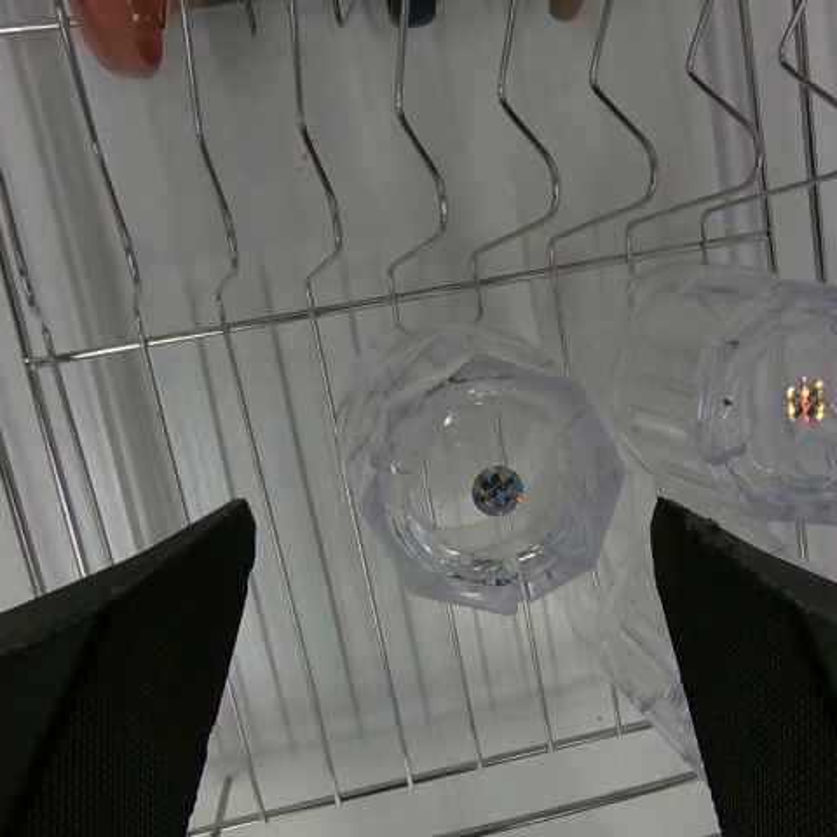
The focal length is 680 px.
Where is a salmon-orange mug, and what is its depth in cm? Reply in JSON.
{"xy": [126, 32], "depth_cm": 18.6}
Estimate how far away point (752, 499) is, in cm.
17.8
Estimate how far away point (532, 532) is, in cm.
17.3
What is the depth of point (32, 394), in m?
0.260
